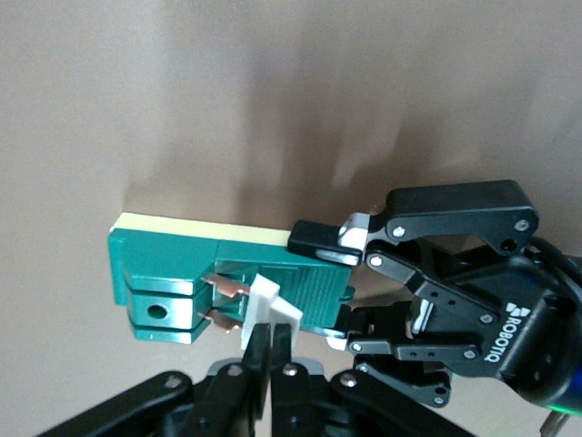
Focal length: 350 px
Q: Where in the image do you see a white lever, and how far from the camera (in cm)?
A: (271, 304), 15.4 cm
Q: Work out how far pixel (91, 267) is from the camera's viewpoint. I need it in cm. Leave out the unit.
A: 19.8
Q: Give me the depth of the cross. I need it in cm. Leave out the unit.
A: Not visible.
